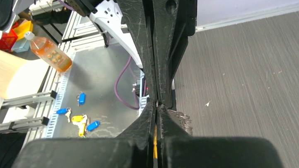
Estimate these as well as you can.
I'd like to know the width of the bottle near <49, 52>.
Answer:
Roughly 8.1 centimeters
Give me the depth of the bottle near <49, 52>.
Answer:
Roughly 70.3 centimeters
